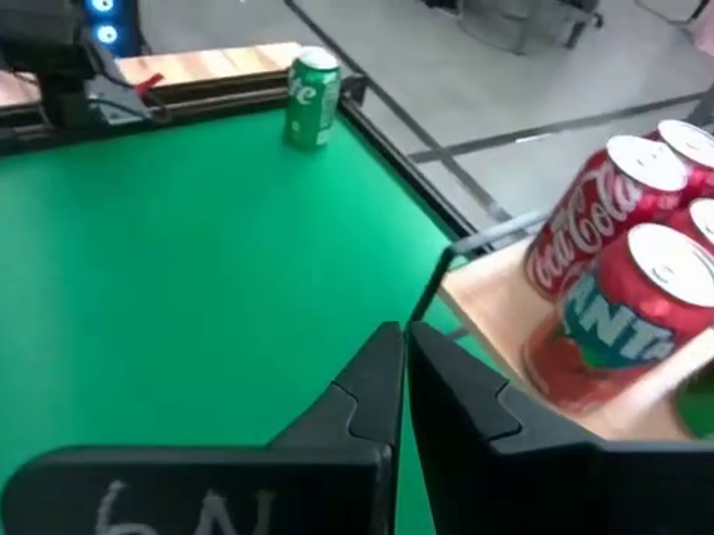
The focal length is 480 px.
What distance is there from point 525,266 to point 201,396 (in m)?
0.30

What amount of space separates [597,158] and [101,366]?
0.43 m

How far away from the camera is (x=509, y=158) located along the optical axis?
227.4cm

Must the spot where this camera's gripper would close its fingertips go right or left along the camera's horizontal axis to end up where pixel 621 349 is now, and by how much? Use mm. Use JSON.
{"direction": "right", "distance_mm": 129}

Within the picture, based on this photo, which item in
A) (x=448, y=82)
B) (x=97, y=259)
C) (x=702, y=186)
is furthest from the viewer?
(x=448, y=82)

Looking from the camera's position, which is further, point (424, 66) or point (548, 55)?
point (548, 55)

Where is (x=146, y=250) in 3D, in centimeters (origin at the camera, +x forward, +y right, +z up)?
(51.3, -22.2, 1.8)

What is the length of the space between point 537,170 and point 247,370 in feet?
6.95

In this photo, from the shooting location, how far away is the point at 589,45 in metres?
3.38

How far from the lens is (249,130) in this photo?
0.68m

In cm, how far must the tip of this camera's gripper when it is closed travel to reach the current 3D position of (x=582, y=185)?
26.3

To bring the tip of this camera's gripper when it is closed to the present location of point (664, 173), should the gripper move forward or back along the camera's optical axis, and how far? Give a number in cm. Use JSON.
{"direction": "forward", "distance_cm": 19.0}

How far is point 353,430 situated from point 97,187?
58.8 cm

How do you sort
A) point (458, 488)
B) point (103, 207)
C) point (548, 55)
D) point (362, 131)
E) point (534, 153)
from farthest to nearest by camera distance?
point (548, 55) > point (534, 153) > point (362, 131) > point (103, 207) > point (458, 488)

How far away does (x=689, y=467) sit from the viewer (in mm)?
34

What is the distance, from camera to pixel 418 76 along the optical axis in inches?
102.61

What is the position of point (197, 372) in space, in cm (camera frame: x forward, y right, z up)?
(43.8, -14.4, -9.4)

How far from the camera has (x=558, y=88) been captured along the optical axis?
284.9cm

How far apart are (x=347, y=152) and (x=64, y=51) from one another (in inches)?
13.88

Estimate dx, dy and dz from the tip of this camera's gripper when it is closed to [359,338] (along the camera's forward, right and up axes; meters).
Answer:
(0.388, -0.010, -0.055)

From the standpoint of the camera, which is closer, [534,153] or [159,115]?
[159,115]

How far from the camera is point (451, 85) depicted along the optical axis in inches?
103.09

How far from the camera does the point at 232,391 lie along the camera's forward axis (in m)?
0.43

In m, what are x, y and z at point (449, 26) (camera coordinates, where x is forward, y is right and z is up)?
(3.124, 0.610, 1.585)

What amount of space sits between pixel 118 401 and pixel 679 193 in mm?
447

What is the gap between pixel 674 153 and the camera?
329 millimetres

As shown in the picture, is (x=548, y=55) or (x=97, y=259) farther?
(x=548, y=55)
